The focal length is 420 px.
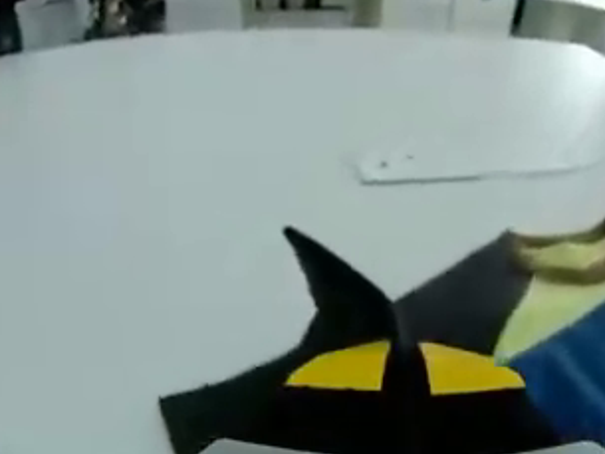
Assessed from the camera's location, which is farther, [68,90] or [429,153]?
[68,90]

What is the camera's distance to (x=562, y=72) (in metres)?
0.672

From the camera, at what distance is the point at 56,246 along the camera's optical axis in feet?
1.123

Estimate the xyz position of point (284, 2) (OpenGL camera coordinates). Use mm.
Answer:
(-295, 2433, -4197)

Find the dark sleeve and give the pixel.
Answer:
[346, 296]

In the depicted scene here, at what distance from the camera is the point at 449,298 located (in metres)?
0.280

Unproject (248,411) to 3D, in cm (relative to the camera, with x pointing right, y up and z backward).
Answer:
(-3.4, -10.2, -21.9)

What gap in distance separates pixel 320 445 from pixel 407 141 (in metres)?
0.424

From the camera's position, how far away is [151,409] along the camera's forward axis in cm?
23.1

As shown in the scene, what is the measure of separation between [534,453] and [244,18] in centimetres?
228.0

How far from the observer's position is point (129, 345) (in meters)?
0.268

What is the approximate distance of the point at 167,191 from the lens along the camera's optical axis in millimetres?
400

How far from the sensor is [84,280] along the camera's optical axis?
0.312 metres

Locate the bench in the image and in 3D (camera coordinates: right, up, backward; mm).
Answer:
(86, 197), at (-227, 22, -396)

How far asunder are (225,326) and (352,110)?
0.350 metres

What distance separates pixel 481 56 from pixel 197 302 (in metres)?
0.722

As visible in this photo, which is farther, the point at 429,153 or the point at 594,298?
the point at 429,153

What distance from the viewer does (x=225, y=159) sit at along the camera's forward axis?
1.447 feet

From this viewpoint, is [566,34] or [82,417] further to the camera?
[566,34]
